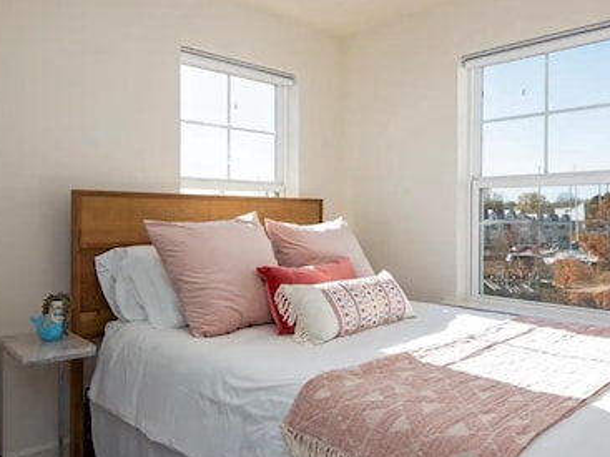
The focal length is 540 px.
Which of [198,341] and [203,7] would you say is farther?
[203,7]

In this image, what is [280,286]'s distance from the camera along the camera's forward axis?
221cm

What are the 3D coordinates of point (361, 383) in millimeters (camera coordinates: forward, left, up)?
(1514, -158, -428)

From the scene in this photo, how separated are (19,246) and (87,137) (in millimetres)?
582

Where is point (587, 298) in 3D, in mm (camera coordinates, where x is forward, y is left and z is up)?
(2705, -1423, -350)

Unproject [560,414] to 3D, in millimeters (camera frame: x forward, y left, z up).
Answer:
(1275, -605, -439)

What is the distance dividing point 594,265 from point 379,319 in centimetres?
122

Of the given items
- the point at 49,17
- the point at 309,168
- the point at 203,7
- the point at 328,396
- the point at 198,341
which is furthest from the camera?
the point at 309,168

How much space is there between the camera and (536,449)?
3.71 ft

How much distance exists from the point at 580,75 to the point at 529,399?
6.44 ft

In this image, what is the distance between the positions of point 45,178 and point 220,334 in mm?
1101

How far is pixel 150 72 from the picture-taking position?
2.78m

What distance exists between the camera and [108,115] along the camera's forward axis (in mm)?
2650

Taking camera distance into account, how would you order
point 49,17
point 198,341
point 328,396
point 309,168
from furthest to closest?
point 309,168, point 49,17, point 198,341, point 328,396

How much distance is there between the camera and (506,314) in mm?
2546

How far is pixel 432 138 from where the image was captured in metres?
3.19

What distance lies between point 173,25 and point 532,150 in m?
2.01

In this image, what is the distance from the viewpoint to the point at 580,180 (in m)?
2.68

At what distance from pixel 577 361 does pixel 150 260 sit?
1.71 metres

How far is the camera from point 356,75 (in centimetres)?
364

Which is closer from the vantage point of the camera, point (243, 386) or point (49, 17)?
point (243, 386)

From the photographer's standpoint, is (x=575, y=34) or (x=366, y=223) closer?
(x=575, y=34)

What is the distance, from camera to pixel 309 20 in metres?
3.40
